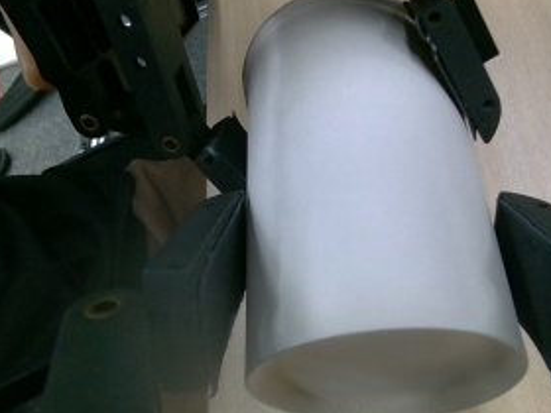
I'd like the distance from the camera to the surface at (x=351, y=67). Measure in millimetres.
84 millimetres or so.
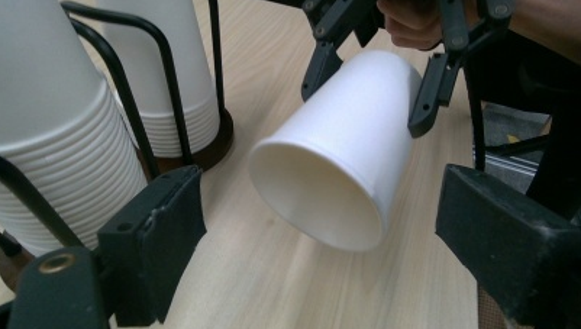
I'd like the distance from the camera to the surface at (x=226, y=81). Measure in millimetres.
356 millimetres or so.
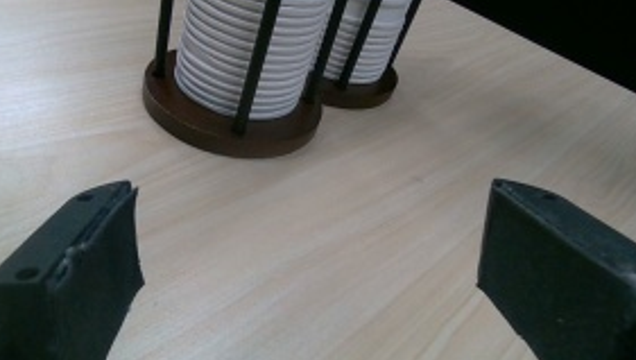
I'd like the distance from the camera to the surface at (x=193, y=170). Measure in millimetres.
240 millimetres or so.
